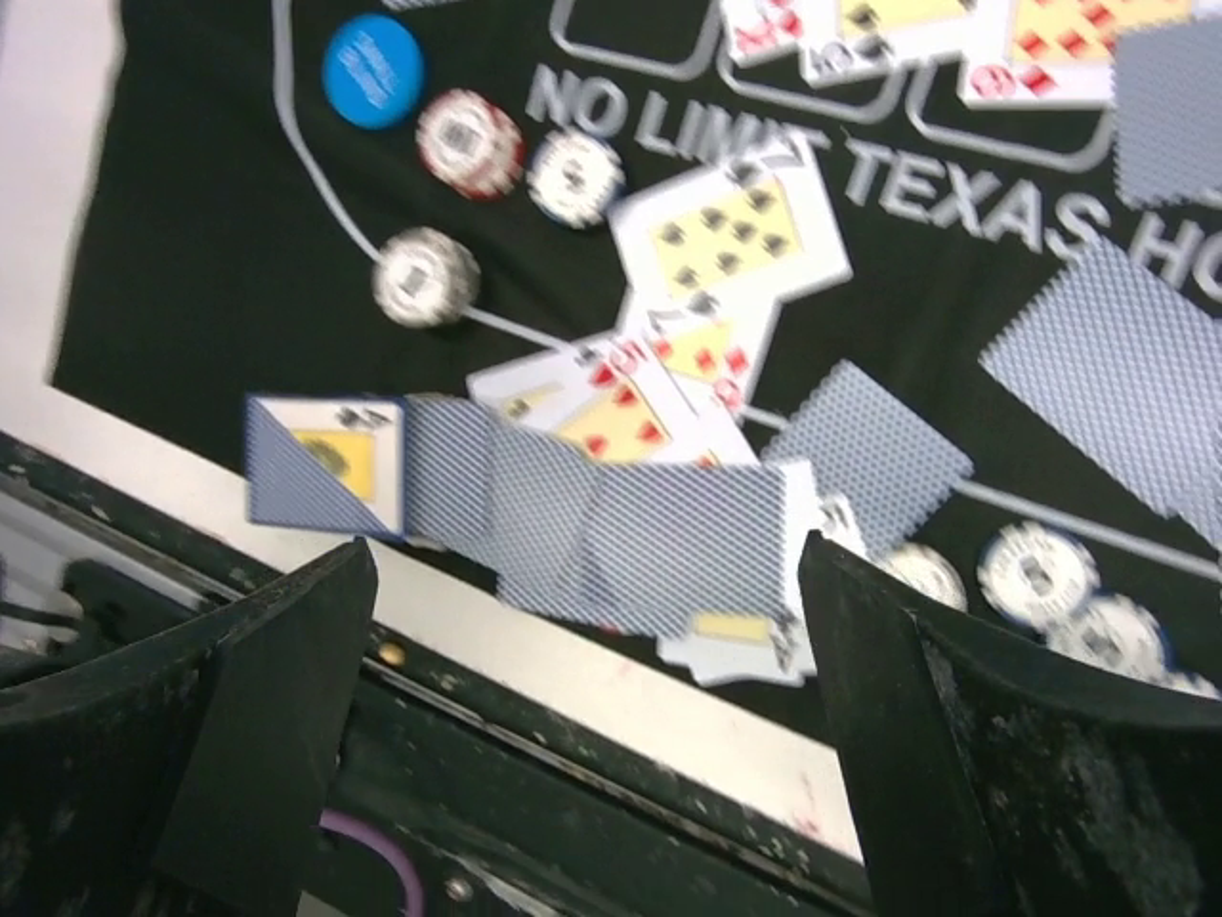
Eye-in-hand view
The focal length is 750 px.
Does the white chip at x=1037, y=574 have a width larger than 5 centimetres? Reply YES or NO.
NO
At what distance from the camera does the round blue button appear, in centimetres? Use a full sentence.
As far as I can tell, the round blue button is 35.3 centimetres from the camera.
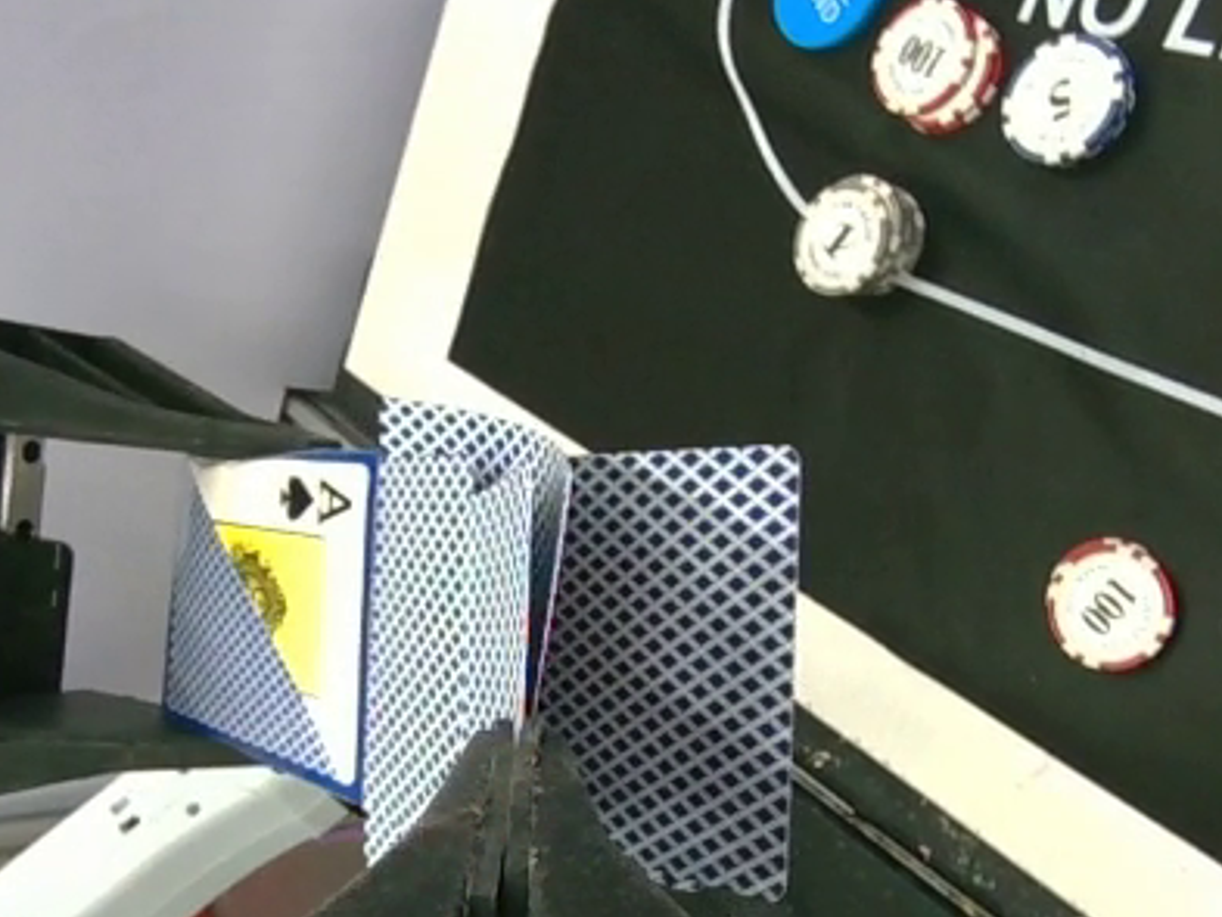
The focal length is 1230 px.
At what distance from the camera does the white chip at x=1111, y=607 appear, in centimetres? Use a full sentence.
As far as I can tell, the white chip at x=1111, y=607 is 38.5 centimetres from the camera.
